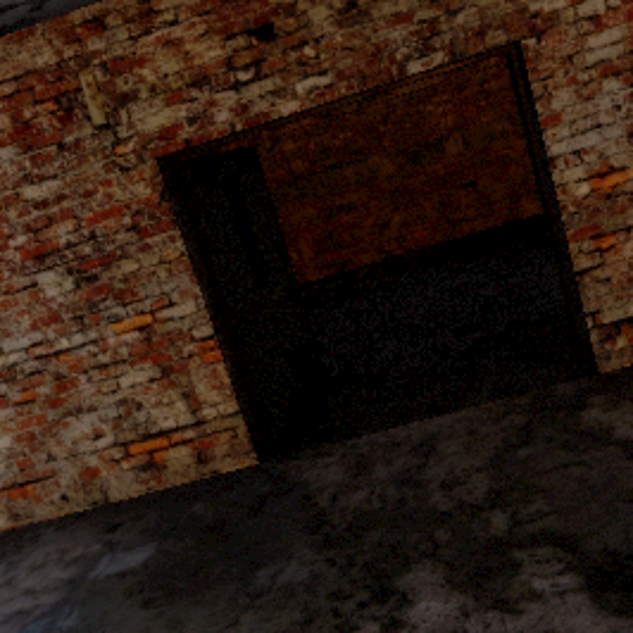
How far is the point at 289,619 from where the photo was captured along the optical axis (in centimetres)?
330

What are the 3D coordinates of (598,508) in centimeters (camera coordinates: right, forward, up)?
(128, 344, -87)

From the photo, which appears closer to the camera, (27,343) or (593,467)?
(593,467)

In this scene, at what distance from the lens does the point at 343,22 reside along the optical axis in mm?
4756

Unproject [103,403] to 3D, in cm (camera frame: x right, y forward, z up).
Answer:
(-150, 534, -62)

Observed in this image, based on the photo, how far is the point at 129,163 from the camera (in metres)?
5.00

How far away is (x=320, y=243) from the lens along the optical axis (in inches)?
553

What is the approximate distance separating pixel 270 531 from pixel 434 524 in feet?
3.23

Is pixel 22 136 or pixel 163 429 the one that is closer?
pixel 22 136

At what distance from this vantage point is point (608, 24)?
467 cm

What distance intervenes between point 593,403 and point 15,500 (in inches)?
161

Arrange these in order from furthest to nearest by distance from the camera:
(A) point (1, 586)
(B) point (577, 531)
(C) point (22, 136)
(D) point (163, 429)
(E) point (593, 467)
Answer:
(D) point (163, 429), (C) point (22, 136), (A) point (1, 586), (E) point (593, 467), (B) point (577, 531)

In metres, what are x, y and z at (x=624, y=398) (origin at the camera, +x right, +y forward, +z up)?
(1.84, 4.55, -0.50)

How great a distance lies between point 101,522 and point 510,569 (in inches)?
120

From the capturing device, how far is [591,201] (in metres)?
4.87

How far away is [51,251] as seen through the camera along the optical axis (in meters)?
5.15

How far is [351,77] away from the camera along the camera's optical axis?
4817mm

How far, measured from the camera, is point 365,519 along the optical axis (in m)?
4.01

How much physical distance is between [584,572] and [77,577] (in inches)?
113

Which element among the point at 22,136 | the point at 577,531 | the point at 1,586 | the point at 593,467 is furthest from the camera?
the point at 22,136

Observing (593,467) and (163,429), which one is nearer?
(593,467)

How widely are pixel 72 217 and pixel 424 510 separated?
2988 mm

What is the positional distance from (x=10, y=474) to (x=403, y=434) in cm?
286
